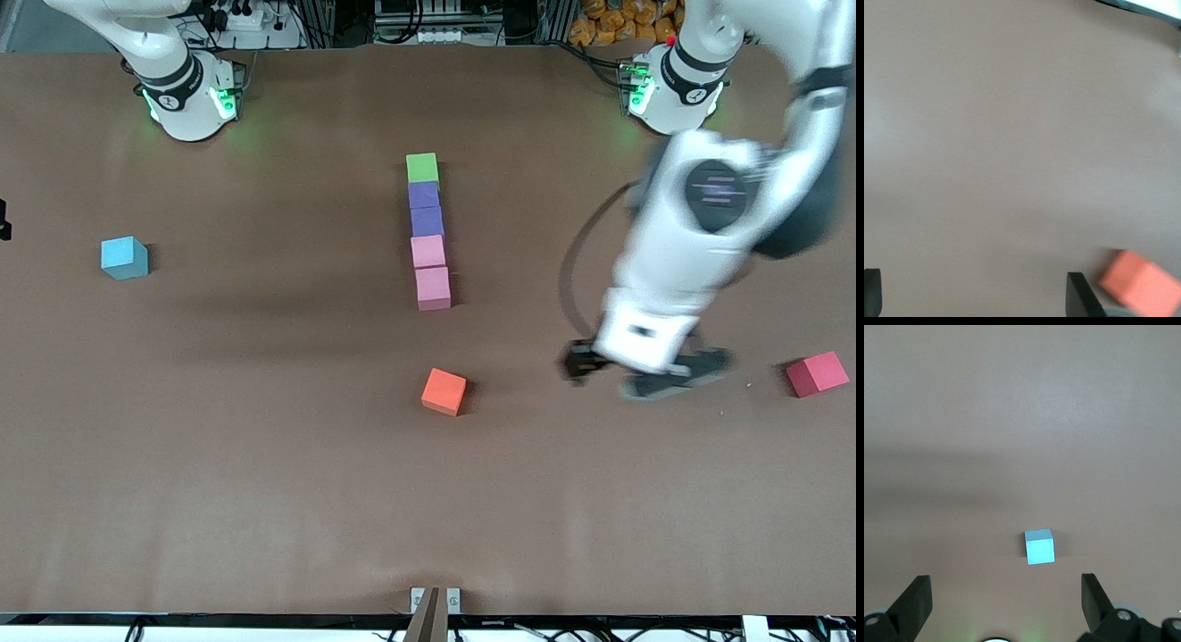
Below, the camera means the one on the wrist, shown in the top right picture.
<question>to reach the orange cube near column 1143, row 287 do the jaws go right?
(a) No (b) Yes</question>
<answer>b</answer>
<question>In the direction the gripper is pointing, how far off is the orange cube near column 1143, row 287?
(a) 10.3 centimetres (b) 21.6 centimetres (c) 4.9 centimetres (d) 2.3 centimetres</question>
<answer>b</answer>
